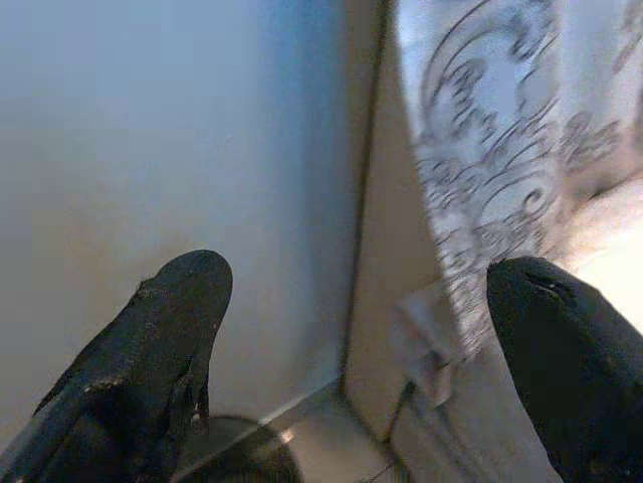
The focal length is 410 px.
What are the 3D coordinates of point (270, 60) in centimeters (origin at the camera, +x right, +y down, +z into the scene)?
(-4.2, -13.9, 31.5)

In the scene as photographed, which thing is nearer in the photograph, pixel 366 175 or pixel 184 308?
pixel 184 308

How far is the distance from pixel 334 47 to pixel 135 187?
0.638 feet

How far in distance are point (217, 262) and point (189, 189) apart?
27.5 centimetres

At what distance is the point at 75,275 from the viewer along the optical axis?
34.2cm

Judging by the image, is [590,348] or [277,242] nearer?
[590,348]

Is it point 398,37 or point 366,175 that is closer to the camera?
point 398,37

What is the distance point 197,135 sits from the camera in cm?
32.2

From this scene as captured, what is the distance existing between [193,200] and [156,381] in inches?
12.30

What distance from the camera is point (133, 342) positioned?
63 mm

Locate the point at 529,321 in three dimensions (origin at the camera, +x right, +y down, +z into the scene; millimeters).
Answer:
(41, 16, 82)

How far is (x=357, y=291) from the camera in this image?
0.63m

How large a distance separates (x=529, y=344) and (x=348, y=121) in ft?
1.12

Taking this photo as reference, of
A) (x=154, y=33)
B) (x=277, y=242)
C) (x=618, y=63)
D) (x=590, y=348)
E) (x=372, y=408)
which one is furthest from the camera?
(x=372, y=408)

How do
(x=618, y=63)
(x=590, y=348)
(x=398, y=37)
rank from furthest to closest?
(x=618, y=63), (x=398, y=37), (x=590, y=348)

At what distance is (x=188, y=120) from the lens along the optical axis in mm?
310

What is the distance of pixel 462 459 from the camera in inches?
23.17

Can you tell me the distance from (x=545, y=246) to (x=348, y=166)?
0.20 m

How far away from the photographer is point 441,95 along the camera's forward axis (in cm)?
24.3

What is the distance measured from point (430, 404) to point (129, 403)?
23.76 inches

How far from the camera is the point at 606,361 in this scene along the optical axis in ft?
0.21

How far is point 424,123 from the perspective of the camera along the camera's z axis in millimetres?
254

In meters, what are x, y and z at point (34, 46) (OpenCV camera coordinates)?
(-0.165, -0.111, 0.233)
